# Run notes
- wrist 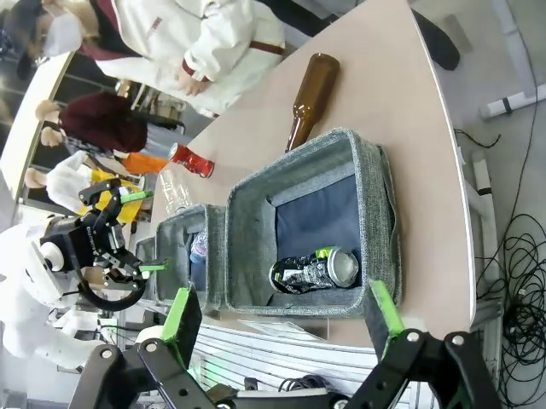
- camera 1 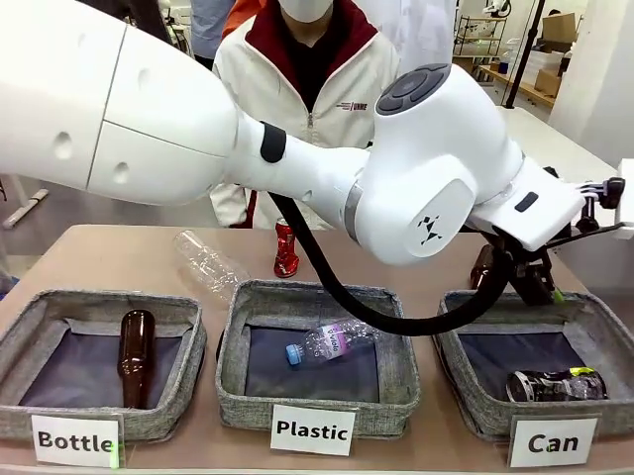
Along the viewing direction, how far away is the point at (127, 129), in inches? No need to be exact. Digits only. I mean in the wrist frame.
79
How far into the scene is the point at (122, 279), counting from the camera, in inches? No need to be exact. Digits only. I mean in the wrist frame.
16
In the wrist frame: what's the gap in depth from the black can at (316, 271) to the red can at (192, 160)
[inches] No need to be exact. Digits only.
17
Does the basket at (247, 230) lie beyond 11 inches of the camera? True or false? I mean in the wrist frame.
true
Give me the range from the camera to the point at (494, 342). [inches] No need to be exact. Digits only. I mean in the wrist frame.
34
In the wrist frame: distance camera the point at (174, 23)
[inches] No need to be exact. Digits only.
27
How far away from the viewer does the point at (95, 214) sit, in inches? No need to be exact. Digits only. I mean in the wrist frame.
14
